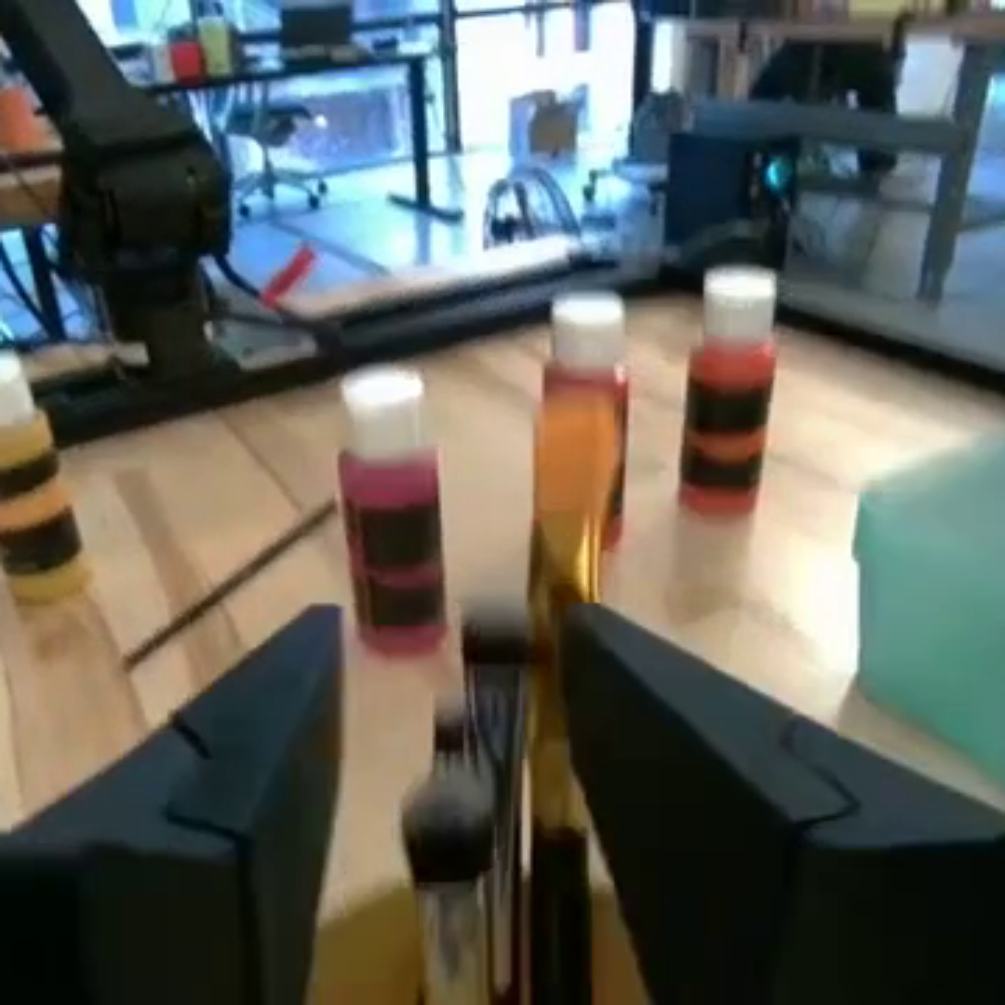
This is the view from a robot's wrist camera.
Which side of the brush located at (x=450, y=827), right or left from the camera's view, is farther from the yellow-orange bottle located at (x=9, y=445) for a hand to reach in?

Right.

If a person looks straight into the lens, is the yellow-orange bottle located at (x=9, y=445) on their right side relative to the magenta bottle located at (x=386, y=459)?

Yes.

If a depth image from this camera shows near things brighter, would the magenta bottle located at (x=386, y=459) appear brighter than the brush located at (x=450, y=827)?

No.

